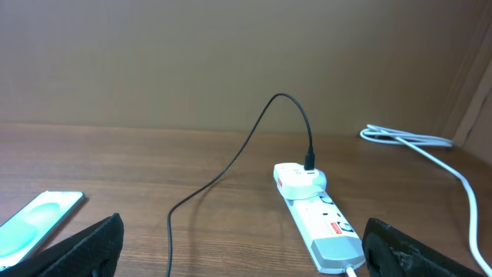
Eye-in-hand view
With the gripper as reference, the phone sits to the left.
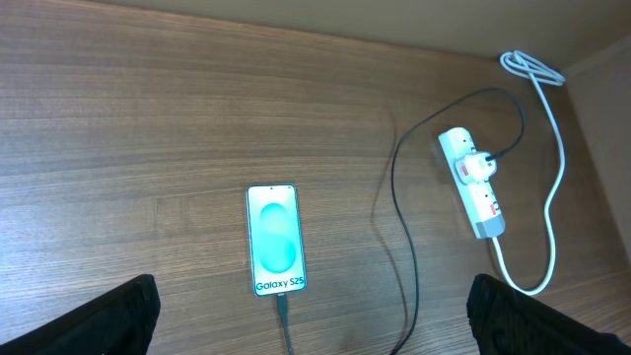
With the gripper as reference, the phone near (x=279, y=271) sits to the left.
